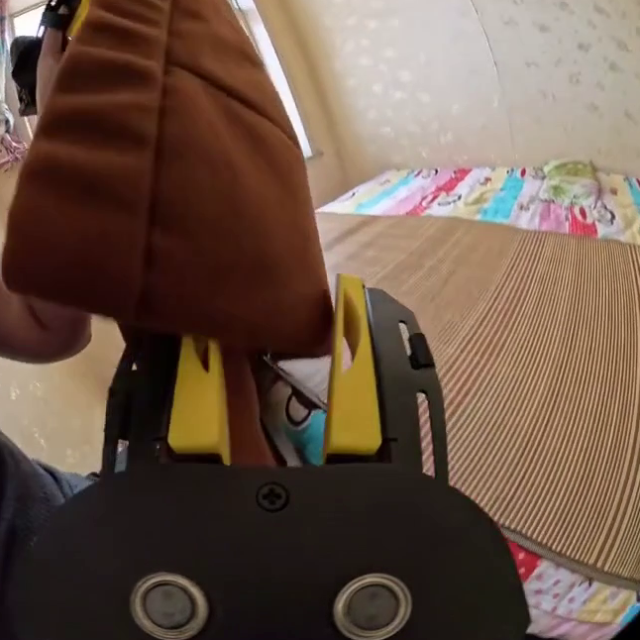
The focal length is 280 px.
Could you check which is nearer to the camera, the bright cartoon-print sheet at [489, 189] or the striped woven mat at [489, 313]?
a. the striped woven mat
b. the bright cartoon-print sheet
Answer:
a. the striped woven mat
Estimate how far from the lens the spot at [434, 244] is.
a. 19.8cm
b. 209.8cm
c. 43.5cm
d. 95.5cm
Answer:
d. 95.5cm
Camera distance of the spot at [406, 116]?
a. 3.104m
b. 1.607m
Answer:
b. 1.607m
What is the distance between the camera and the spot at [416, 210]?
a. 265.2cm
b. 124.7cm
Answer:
b. 124.7cm
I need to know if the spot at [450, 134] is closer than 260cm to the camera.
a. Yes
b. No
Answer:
a. Yes
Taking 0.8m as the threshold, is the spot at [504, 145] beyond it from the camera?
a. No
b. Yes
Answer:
b. Yes
